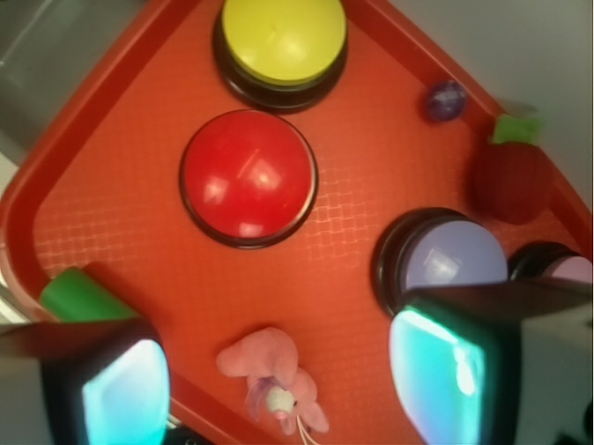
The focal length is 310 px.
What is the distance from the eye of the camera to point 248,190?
16.4 centimetres

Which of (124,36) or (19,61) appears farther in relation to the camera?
(19,61)

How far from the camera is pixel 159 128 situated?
188mm

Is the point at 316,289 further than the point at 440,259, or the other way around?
the point at 316,289

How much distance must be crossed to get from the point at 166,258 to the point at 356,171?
0.135 metres

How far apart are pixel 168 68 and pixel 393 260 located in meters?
0.184

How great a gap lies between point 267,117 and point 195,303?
123mm

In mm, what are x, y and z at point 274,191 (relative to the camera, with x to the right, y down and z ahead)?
(-4, -19, 166)

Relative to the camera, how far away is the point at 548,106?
17.5cm

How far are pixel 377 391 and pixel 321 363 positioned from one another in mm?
47

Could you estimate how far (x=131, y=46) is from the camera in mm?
167

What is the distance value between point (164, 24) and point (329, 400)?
0.868ft

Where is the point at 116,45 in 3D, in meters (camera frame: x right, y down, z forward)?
(-0.094, -0.103, 0.165)

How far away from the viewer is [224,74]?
177 millimetres

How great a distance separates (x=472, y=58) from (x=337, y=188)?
0.398 ft

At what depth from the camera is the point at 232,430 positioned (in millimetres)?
195

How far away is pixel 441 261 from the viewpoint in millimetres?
175

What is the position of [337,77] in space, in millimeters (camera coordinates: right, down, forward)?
(33, -91, 183)

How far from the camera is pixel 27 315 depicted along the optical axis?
0.600 ft

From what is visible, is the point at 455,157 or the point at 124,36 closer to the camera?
the point at 124,36

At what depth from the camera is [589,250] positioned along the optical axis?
0.220 metres
